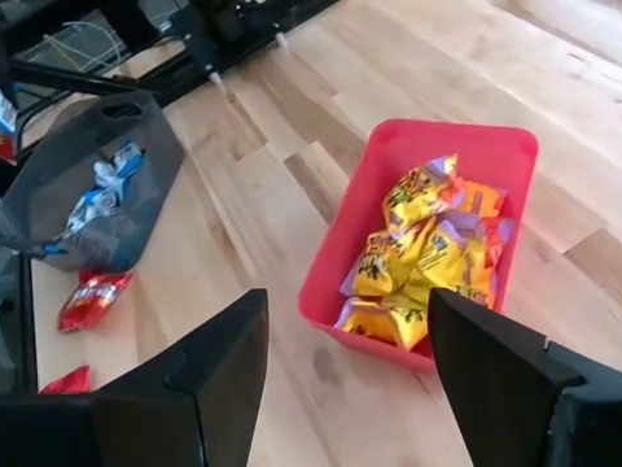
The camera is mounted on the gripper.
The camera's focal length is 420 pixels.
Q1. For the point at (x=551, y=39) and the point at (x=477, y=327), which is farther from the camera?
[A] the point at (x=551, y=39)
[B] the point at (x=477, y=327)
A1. A

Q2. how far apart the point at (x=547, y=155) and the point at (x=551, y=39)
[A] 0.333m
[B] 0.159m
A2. B

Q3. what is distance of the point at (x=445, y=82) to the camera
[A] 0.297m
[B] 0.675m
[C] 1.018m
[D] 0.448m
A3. D

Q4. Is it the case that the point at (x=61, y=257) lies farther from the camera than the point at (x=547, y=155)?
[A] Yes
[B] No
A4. A

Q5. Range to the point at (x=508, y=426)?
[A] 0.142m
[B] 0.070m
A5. B

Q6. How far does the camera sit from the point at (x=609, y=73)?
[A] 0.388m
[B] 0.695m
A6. A

